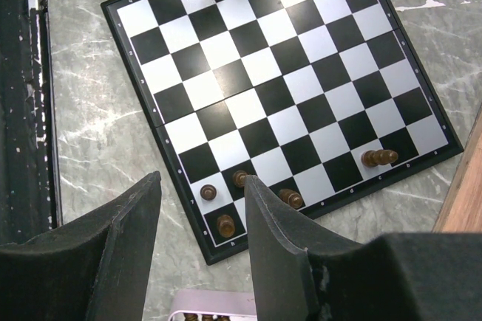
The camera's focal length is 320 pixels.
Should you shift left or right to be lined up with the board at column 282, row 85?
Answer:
right
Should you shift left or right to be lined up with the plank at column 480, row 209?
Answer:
right
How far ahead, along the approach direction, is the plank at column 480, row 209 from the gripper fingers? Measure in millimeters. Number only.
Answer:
72
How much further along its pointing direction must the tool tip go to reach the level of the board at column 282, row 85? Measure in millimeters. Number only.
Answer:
169
